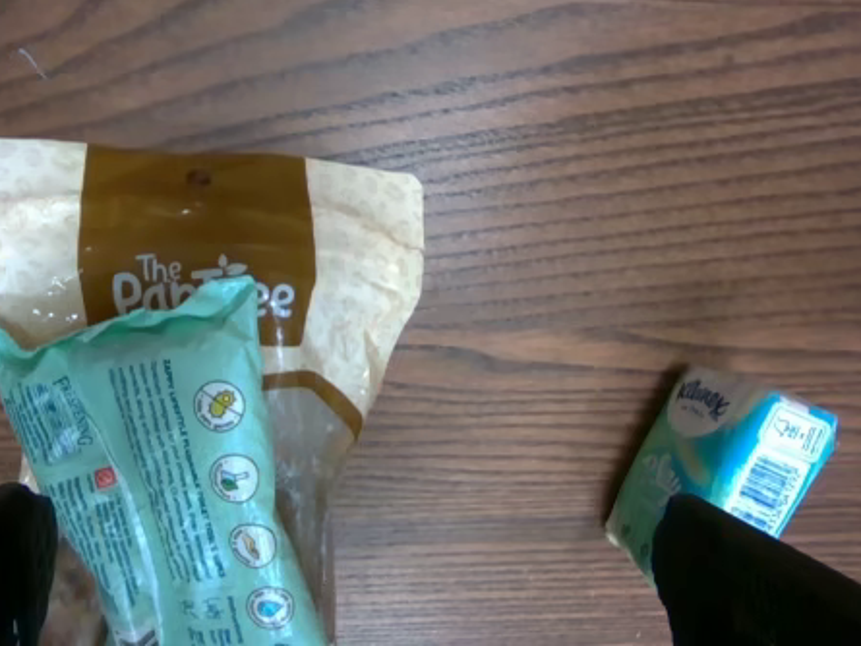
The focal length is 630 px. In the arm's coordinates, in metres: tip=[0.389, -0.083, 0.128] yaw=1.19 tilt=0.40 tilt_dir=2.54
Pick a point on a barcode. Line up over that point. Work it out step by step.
Barcode: pixel (765, 498)
Going straight down, the gripper lands at: (314, 385)
Offset right in the image ~ 0.138 m
Offset up in the image ~ -0.032 m
Image right, in the arm's axes = (cos(yaw), sin(yaw)) = (cos(1.19), sin(1.19)) = (0.372, 0.928)
Image up, in the arm's axes = (-sin(yaw), cos(yaw)) = (-0.928, 0.372)
Move = offset right * image right + offset up * image up = 0.138 * (0.372, 0.928) + (-0.032) * (-0.928, 0.372) = (0.081, 0.116) m
New position = tip + move = (0.389, -0.083) + (0.081, 0.116) = (0.470, 0.033) m
Distance to move = sqrt(0.081**2 + 0.116**2) = 0.141 m
Lined up before moving (within 0.02 m)? 0.141 >= 0.02, so no
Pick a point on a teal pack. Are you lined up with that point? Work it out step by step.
Teal pack: pixel (740, 441)
Going straight down, the gripper lands at: (314, 385)
Offset right in the image ~ 0.131 m
Offset up in the image ~ -0.015 m
Image right, in the arm's axes = (cos(yaw), sin(yaw)) = (cos(1.19), sin(1.19)) = (0.372, 0.928)
Image up, in the arm's axes = (-sin(yaw), cos(yaw)) = (-0.928, 0.372)
Move = offset right * image right + offset up * image up = 0.131 * (0.372, 0.928) + (-0.015) * (-0.928, 0.372) = (0.063, 0.116) m
New position = tip + move = (0.389, -0.083) + (0.063, 0.116) = (0.452, 0.033) m
Distance to move = sqrt(0.063**2 + 0.116**2) = 0.132 m
Lined up (within 0.02 m)? 0.132 >= 0.02, so no
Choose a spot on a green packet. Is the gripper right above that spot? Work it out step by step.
Green packet: pixel (134, 401)
Going straight down, the gripper lands at: (314, 385)
Offset right in the image ~ -0.046 m
Offset up in the image ~ 0.003 m
Image right, in the arm's axes = (cos(yaw), sin(yaw)) = (cos(1.19), sin(1.19)) = (0.372, 0.928)
Image up, in the arm's axes = (-sin(yaw), cos(yaw)) = (-0.928, 0.372)
Move = offset right * image right + offset up * image up = -0.046 * (0.372, 0.928) + 0.003 * (-0.928, 0.372) = (-0.020, -0.042) m
New position = tip + move = (0.389, -0.083) + (-0.020, -0.042) = (0.369, -0.125) m
Distance to move = sqrt((-0.020)**2 + (-0.042)**2) = 0.047 m
Lined up (within 0.02 m)? 0.047 >= 0.02, so no
